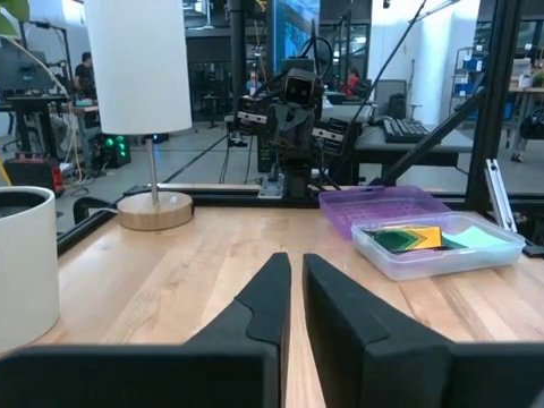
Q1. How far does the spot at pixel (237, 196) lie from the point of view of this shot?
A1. approximately 79.7 cm

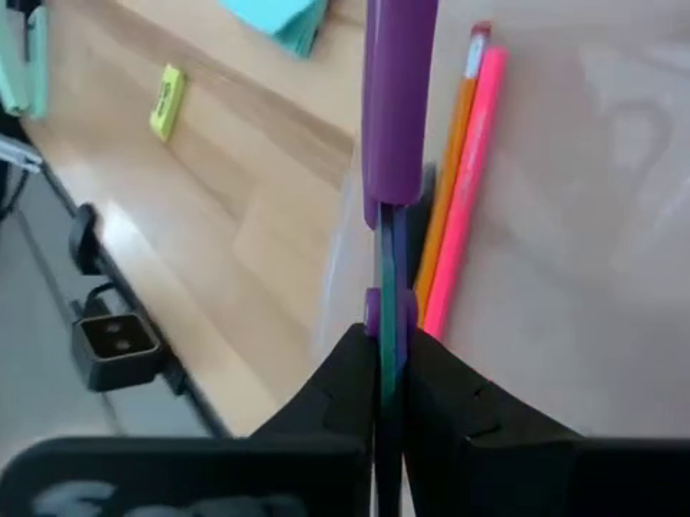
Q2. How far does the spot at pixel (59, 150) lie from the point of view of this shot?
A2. approximately 47.0 cm

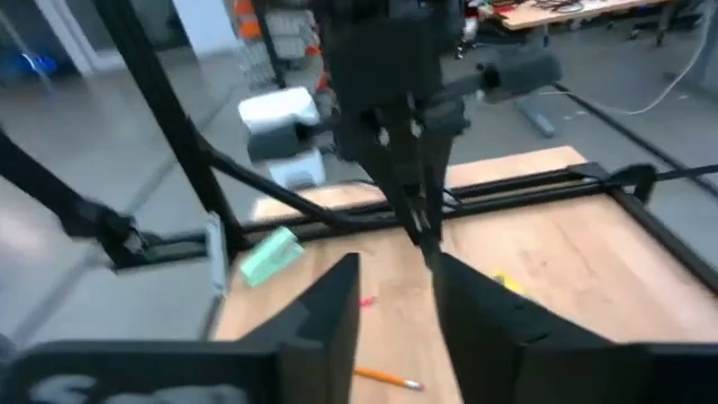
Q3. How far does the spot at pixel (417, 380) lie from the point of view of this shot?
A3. approximately 46.2 cm

